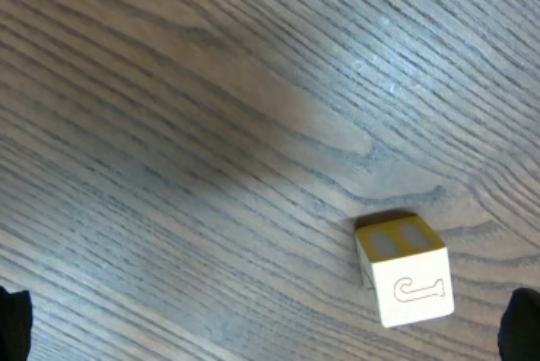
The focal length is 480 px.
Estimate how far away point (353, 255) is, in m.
0.213
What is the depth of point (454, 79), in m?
0.191
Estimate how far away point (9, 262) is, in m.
0.211
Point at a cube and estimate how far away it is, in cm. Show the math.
Location: (400, 247)
Edges: (395, 219), (417, 321)
Apparent span = √((417 - 395)² + (321 - 219)²) = 104 px
Real span ≈ 4.1 cm
Distance from the camera = focal length · real span / apparent span = 480 · 4.1 / 104 = 18.9 cm
